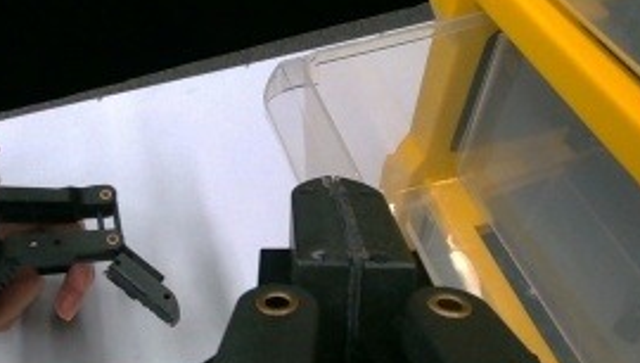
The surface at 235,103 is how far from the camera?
0.413 metres

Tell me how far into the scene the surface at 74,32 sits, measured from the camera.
0.727 metres

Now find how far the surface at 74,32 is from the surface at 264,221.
0.553 metres

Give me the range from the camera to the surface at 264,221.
0.349 metres

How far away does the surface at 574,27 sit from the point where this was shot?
0.127 metres

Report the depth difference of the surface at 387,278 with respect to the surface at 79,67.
-0.693 metres

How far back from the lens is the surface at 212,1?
0.758 metres

